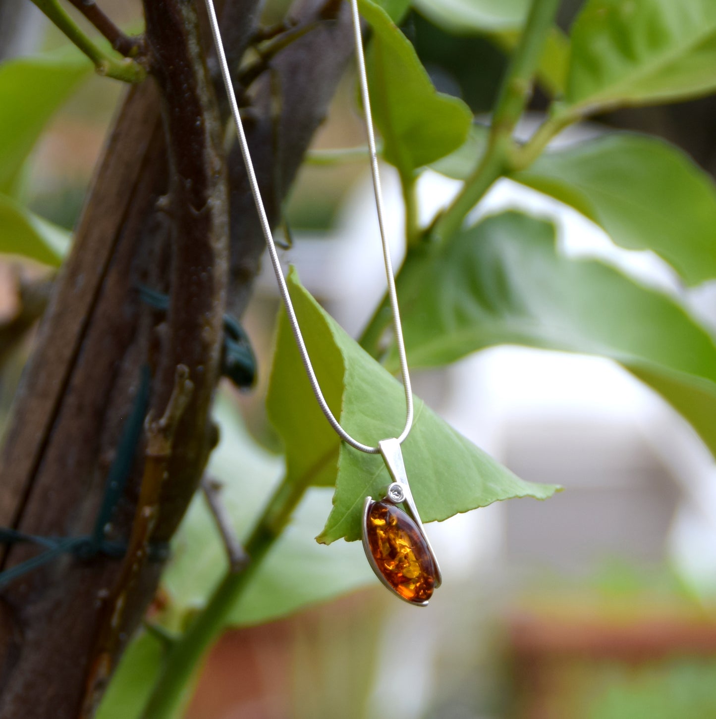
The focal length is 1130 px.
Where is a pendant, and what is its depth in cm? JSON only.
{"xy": [399, 536], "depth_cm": 23.5}
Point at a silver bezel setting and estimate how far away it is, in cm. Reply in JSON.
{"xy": [396, 499], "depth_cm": 22.9}
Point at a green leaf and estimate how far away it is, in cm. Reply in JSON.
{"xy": [373, 422], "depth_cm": 22.4}
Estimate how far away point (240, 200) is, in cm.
30.1
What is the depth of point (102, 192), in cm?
29.3
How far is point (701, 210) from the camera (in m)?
0.346
